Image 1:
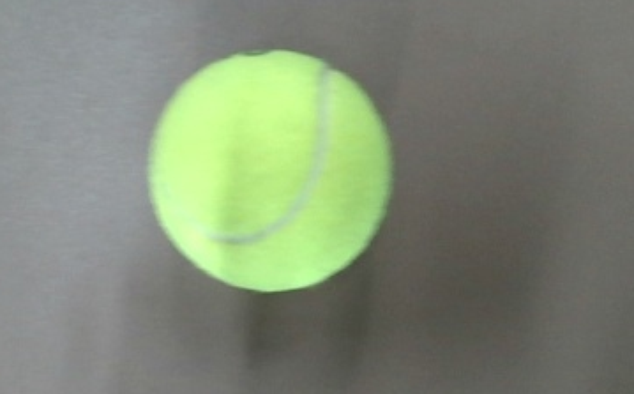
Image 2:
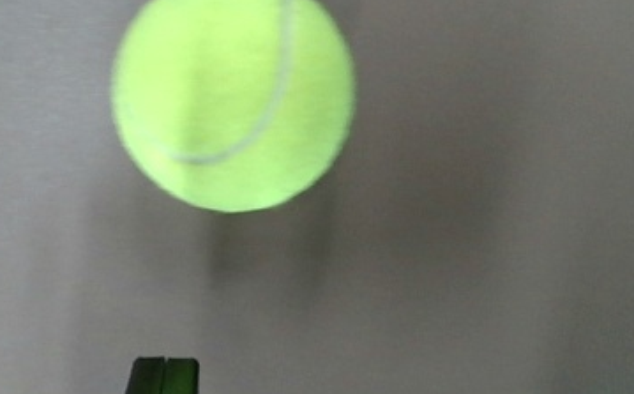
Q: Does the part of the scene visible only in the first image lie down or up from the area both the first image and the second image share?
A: up
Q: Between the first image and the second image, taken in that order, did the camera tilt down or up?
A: down
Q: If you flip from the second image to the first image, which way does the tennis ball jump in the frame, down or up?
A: down
